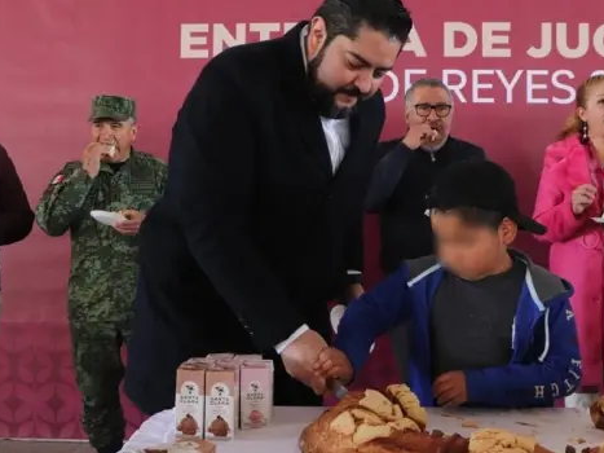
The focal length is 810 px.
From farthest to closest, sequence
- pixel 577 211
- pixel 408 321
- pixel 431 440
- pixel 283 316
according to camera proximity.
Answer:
pixel 577 211, pixel 408 321, pixel 283 316, pixel 431 440

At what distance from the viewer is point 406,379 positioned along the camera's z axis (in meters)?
2.10

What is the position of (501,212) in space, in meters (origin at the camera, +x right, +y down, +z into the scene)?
(0.42, -0.03, 1.71)

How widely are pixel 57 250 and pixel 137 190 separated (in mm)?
651

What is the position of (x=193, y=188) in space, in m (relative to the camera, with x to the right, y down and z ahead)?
(-0.22, -0.08, 1.66)

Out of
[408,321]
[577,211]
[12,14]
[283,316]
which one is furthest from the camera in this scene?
[12,14]

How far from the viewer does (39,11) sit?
3.56m

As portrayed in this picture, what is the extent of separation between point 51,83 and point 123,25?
41cm

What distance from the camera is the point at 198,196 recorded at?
5.41ft

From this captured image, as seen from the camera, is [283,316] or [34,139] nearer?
[283,316]

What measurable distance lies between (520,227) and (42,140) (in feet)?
8.15

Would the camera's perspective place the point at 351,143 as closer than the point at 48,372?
Yes

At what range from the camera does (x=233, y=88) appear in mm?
1680

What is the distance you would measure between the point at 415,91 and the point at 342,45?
160 cm

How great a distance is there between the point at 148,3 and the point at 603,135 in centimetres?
197

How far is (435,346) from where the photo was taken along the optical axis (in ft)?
6.10

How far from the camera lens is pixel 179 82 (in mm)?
3542

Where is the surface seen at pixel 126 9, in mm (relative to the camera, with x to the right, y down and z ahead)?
(-760, -937, 3534)

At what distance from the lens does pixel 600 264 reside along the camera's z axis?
301 cm

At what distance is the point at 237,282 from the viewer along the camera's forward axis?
1.62 m

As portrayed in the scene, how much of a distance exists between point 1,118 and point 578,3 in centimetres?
253

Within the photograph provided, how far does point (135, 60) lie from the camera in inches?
140

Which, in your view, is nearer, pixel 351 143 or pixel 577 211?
pixel 351 143
